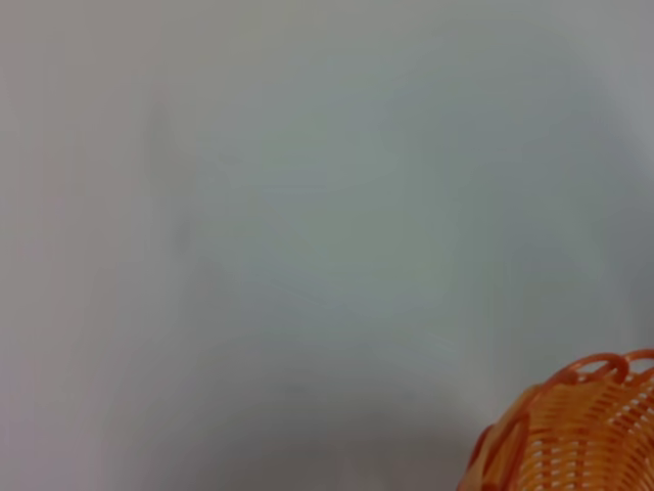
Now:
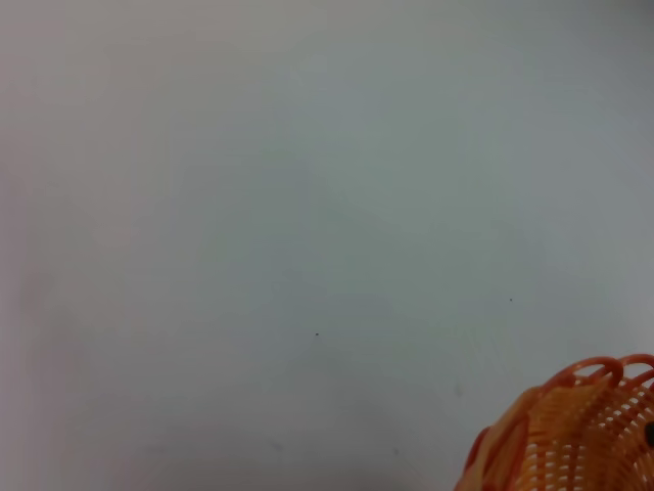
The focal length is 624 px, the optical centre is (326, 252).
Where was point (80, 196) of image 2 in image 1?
[220, 148]
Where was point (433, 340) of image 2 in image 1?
[563, 300]
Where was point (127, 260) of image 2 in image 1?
[262, 209]
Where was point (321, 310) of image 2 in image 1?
[446, 265]
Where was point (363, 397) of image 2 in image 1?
[488, 352]
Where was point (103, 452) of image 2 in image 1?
[242, 385]
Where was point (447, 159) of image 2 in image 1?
[582, 115]
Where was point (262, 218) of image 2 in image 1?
[389, 172]
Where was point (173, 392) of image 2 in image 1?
[304, 334]
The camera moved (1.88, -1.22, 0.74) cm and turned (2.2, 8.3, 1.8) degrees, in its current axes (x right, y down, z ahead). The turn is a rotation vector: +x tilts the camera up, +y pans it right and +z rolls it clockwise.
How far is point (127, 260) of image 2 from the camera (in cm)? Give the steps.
In image 1: (262, 209)
Lens distortion: small
Without the rotation = (262, 209) rotated by (-2.2, -8.3, -1.8) degrees = (168, 236)
Parallax in x = 168 - 127 = 41 px
Pixels from centre = 168 - 326 = -158 px
Depth = (focal length * move right - pixels from centre * move ahead) / parallax = (624 * 1.88 - (-158) * 0.74) / 41 = (1173.12 - (-116.92)) / 41 = 1290.04 / 41 = 31.5 cm
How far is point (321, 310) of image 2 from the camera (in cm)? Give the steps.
In image 1: (446, 265)
Lens distortion: small
Without the rotation = (446, 265) rotated by (-2.2, -8.3, -1.8) degrees = (355, 286)
Parallax in x = 355 - 321 = 34 px
Pixels from centre = 355 - 326 = 29 px
Depth = (focal length * move right - pixels from centre * move ahead) / parallax = (624 * 1.88 - 29 * 0.74) / 34 = (1173.12 - 21.46) / 34 = 1151.66 / 34 = 33.9 cm
